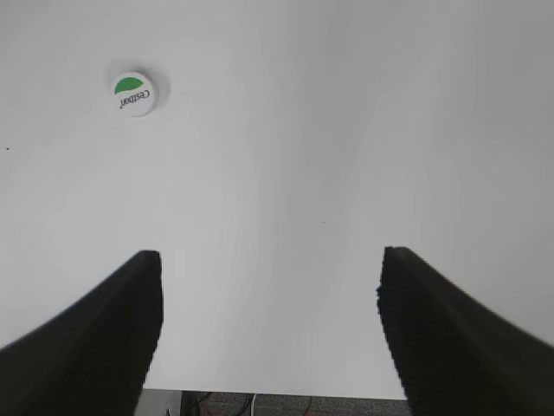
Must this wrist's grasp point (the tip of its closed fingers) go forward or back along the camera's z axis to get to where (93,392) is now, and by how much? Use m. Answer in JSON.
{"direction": "back", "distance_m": 0.044}

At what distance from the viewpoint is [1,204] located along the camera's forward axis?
32.2 cm

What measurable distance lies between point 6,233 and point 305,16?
0.277 metres

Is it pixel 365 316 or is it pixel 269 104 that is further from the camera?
pixel 365 316

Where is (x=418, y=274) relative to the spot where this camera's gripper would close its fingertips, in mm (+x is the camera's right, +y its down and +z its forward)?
(34, -6, -21)

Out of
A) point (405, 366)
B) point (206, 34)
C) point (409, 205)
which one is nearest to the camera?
point (405, 366)

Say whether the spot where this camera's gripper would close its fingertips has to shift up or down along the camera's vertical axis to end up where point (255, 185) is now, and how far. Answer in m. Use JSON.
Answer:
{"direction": "up", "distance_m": 0.030}

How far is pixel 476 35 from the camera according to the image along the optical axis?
32.0 cm

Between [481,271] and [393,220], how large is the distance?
0.090 m

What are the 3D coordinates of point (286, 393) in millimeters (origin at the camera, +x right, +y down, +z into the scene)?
(6, 172, 367)

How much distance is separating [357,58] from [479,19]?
9.5cm

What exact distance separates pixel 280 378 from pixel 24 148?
273 millimetres

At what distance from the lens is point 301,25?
31.0cm

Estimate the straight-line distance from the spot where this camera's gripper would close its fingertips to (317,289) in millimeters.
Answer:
239

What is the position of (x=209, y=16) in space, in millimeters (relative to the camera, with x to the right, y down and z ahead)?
(-50, -125, 305)

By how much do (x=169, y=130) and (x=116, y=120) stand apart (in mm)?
39

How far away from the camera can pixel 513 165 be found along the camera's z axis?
342 mm

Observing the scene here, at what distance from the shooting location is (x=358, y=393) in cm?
37.3

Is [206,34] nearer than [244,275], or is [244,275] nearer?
[206,34]

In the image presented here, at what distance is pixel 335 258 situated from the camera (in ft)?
1.140

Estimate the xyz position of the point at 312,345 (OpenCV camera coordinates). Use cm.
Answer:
(2.8, 13.0, 36.1)

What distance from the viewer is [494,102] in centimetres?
33.1

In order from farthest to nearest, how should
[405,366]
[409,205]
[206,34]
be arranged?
[409,205]
[206,34]
[405,366]

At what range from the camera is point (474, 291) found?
36.2 cm

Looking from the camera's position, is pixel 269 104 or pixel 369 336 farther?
pixel 369 336

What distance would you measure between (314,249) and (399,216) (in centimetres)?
7.4

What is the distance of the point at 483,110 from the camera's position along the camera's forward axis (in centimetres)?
33.2
